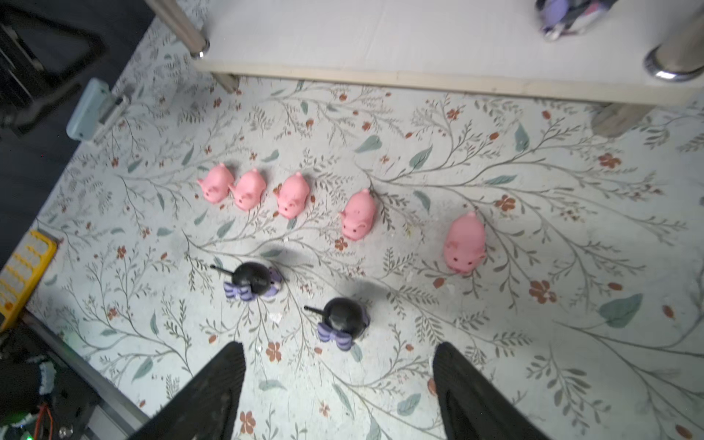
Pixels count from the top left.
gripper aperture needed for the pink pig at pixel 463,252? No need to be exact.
approximately 3 cm
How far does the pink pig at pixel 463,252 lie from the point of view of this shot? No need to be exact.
approximately 21 cm
